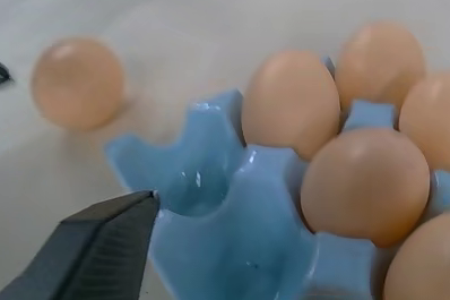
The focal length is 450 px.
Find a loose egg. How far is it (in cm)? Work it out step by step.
Location: (77, 84)
Opposite edges: (31, 96), (125, 75)
Apparent size = √((125 - 31)² + (96 - 75)²) = 96 px
Real size ≈ 4.4 cm
Distance from the camera = focal length × real size / apparent size = 450 × 4.4 / 96 = 20.6 cm
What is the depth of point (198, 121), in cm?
19.1
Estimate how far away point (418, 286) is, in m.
0.13
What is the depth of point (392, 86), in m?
0.20
